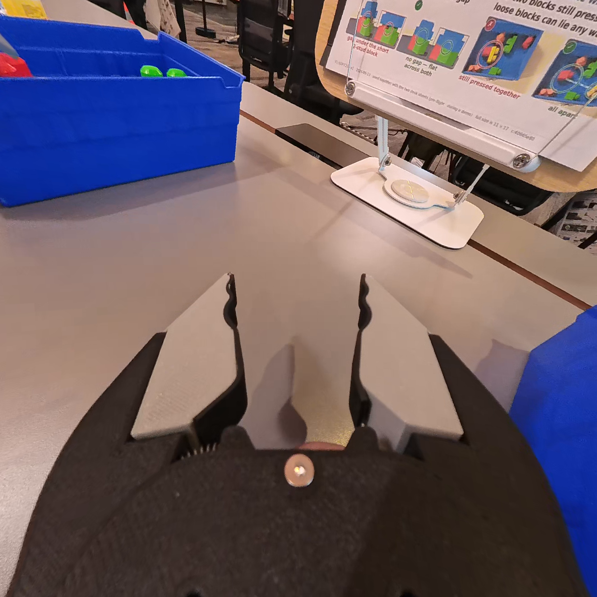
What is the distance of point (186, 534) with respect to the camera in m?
0.042

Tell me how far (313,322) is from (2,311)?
0.770ft

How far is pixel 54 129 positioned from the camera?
0.225 meters

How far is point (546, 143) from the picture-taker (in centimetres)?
22.1

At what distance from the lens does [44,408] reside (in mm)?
152

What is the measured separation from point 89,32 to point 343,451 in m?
0.553

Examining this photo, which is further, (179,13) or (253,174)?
(179,13)

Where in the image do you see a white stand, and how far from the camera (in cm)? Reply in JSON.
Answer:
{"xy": [410, 196], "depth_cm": 38.8}

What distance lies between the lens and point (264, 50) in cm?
230.3

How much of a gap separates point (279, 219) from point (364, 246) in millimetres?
111

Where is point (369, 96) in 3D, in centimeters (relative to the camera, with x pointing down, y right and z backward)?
(-22.0, 7.7, -27.3)

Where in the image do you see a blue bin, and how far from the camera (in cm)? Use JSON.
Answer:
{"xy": [113, 129], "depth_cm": 25.3}

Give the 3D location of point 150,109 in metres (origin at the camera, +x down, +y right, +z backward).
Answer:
(-0.197, -0.155, -0.262)

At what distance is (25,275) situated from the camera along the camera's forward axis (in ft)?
0.672

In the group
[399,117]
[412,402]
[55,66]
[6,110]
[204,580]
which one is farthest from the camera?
[55,66]

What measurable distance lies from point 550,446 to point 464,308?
0.155 metres

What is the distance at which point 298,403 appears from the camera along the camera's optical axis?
18.0cm

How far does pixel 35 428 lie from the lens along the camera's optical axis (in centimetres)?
14.6

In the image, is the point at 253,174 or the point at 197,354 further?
the point at 253,174
